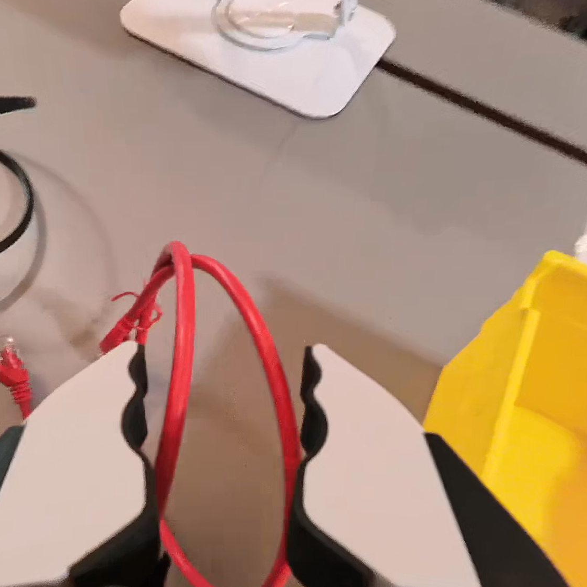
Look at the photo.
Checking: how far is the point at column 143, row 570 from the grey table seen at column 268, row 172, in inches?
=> 12.9 inches
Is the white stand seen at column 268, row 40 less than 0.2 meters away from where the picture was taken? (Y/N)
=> N
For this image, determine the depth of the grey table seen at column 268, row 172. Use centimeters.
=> 36.2 centimeters
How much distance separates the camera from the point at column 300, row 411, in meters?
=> 0.257 meters
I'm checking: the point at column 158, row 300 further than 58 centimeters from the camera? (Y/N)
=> N
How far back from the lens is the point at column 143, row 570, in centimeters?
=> 6.5 centimeters
